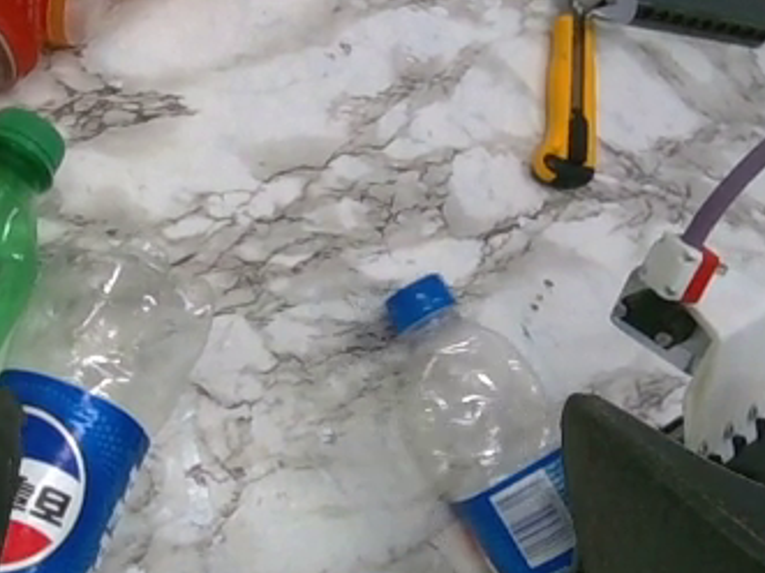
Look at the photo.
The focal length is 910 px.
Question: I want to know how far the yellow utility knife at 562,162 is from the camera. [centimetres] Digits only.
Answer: 50.3

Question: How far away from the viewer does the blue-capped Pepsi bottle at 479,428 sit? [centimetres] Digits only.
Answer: 43.2

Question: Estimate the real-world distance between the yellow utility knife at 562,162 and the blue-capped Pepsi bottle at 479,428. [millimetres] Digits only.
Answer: 165

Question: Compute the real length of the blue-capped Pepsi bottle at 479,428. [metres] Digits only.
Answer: 0.141

